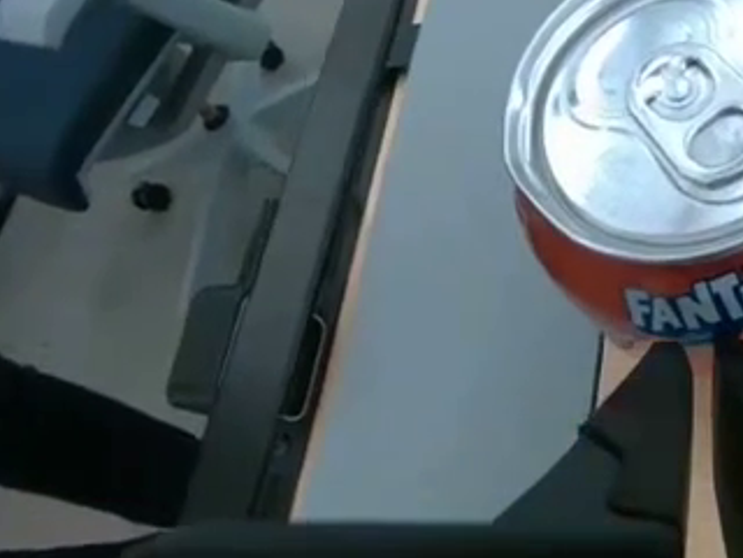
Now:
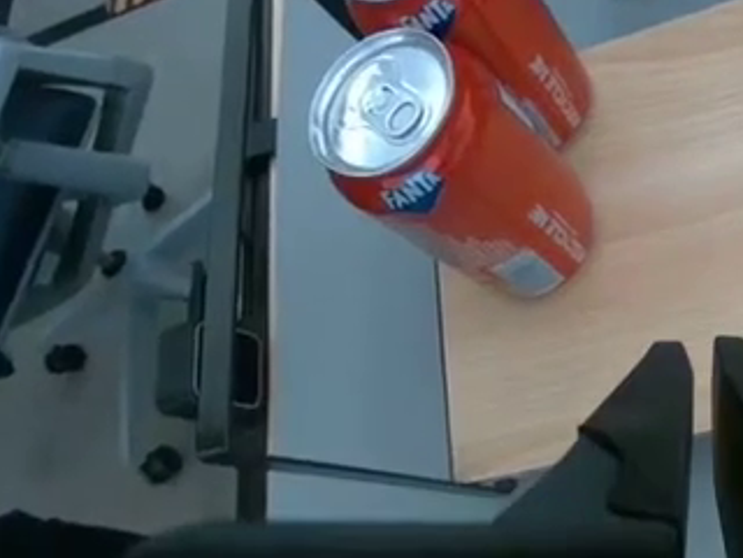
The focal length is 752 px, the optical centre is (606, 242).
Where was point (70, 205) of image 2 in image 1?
[185, 48]
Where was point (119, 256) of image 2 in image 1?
[222, 112]
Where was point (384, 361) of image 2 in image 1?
[485, 411]
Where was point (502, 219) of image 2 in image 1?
out of view
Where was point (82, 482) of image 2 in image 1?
[138, 323]
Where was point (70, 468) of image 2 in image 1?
[131, 306]
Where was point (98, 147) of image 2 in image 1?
out of view
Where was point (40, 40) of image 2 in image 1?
out of view
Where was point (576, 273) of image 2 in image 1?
out of view
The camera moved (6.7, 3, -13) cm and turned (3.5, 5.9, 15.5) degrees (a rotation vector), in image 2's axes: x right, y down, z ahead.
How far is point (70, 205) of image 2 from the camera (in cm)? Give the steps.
Match in image 1: (185, 48)
Lens distortion: too large to triangulate
Estimated depth ≈ 107.6 cm
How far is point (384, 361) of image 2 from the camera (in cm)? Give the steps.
Match in image 1: (485, 411)
Lens distortion: small
With the camera's turn undone = (485, 411) rotated by (-3.5, -5.9, -15.5) degrees = (460, 501)
Shift in y = 501 - 361 = 140 px
Pixels from centre = 501 - 242 = 259 px
Depth = (focal length · move down - pixels from centre · move ahead) / shift = (752 · 3 - 259 · (-13)) / 140 = (2256 - (-3367)) / 140 = 5623 / 140 = 40.2 cm
